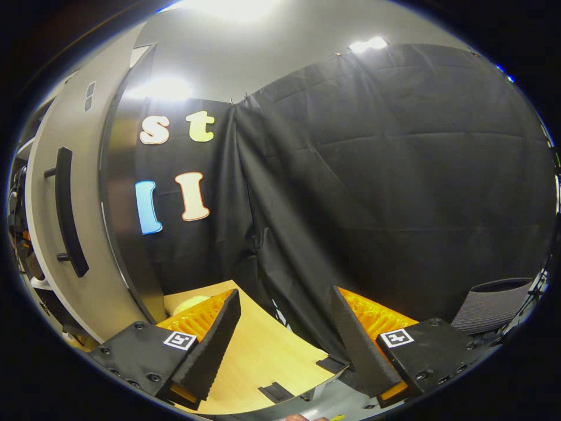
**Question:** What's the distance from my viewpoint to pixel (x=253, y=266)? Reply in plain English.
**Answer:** Seen from the camera, pixel (x=253, y=266) lies at a depth of 1099 mm.

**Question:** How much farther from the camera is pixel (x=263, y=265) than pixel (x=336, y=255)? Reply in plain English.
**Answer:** The distance from the camera to pixel (x=263, y=265) exceeds that to pixel (x=336, y=255) by 338 mm.

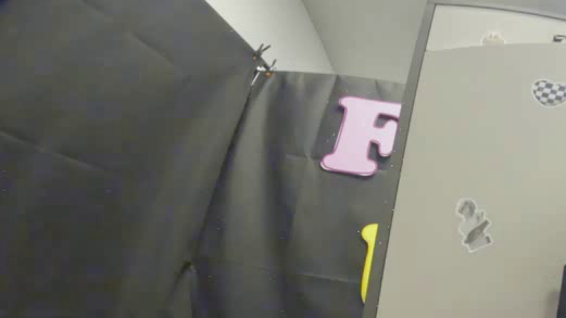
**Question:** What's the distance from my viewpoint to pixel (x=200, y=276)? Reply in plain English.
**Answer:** Seen from the camera, pixel (x=200, y=276) lies at a depth of 1038 mm.

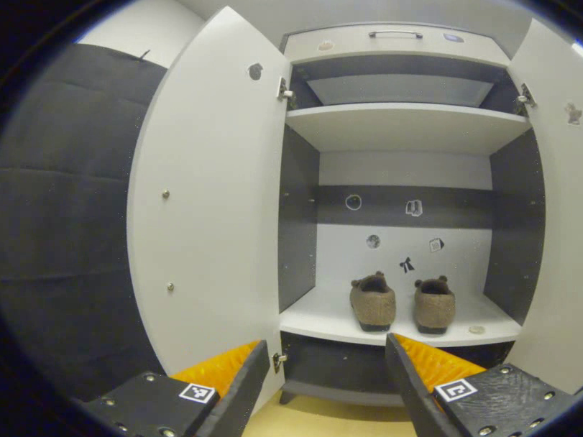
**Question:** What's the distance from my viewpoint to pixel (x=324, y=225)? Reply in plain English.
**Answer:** Seen from the camera, pixel (x=324, y=225) lies at a depth of 575 mm.

